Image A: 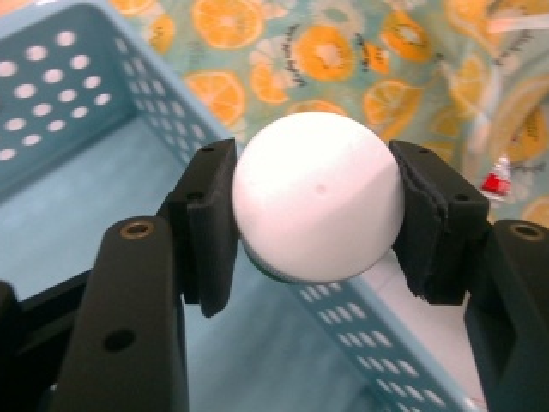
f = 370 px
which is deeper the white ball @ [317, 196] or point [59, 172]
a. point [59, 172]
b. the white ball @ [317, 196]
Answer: a
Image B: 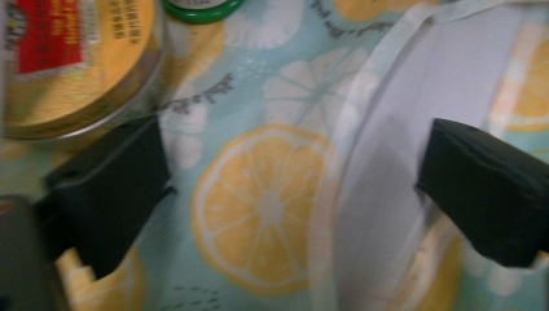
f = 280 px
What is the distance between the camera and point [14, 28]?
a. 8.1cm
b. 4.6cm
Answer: a
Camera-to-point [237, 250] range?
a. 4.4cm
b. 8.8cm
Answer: b
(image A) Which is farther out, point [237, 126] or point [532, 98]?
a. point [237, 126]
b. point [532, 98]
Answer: a
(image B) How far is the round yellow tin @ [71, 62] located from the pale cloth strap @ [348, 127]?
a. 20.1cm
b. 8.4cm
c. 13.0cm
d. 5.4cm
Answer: b
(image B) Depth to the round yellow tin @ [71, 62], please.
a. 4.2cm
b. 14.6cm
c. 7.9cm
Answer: c
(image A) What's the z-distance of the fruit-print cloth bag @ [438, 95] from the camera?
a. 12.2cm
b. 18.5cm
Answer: b
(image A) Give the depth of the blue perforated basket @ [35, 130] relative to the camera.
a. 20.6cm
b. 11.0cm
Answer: a
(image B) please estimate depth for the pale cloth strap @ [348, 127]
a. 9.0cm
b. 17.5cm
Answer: a
